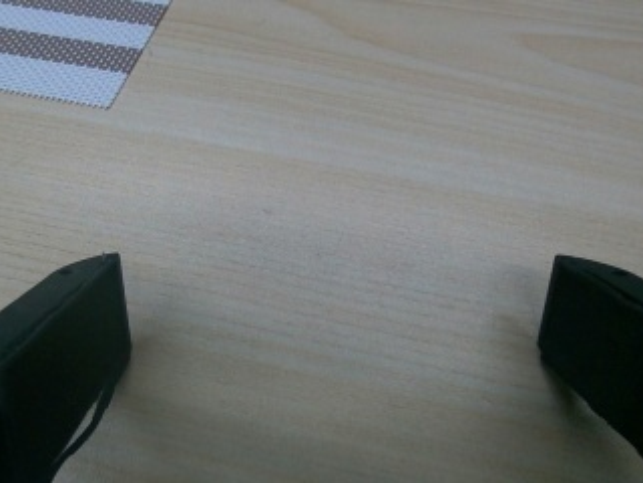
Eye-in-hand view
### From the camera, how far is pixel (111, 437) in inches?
Roughly 3 in from the viewpoint.

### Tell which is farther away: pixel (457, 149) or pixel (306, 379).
Pixel (457, 149) is farther.

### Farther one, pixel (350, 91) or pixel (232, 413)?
That would be pixel (350, 91).

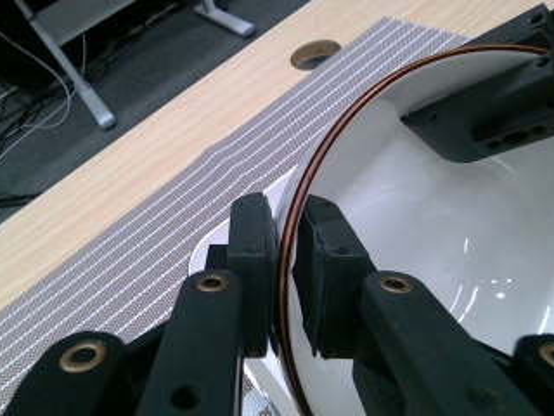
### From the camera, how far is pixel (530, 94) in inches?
Roughly 3 in from the viewpoint.

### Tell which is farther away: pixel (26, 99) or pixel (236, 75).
Pixel (26, 99) is farther.

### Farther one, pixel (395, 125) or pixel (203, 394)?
That would be pixel (395, 125).

